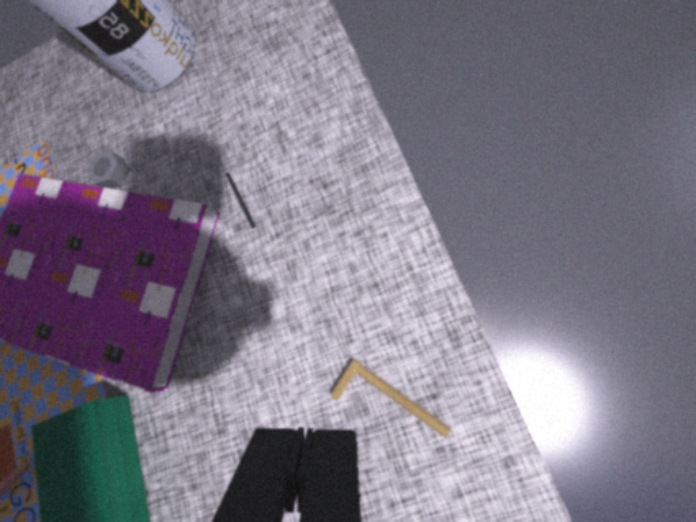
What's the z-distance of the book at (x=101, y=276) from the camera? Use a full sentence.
The distance between the lens and the book at (x=101, y=276) is 11.1 inches.

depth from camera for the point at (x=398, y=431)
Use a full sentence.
The point at (x=398, y=431) appears at a camera distance of 8.9 inches.

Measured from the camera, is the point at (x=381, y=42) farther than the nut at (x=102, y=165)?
Yep

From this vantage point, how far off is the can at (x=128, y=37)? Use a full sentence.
The distance between the lens and the can at (x=128, y=37) is 11.0 inches.

